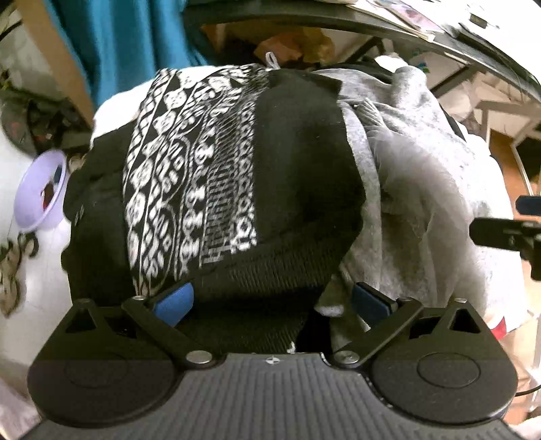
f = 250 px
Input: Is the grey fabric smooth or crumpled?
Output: The grey fabric is crumpled.
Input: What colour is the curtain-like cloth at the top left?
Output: It is blue.
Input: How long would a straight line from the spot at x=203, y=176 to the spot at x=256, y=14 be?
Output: The direct distance between the spot at x=203, y=176 and the spot at x=256, y=14 works out to 35.5 cm.
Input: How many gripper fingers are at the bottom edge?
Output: There are two gripper fingers at the bottom edge.
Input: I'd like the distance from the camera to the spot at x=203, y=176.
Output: From the lens, the spot at x=203, y=176 is about 19.3 cm away.
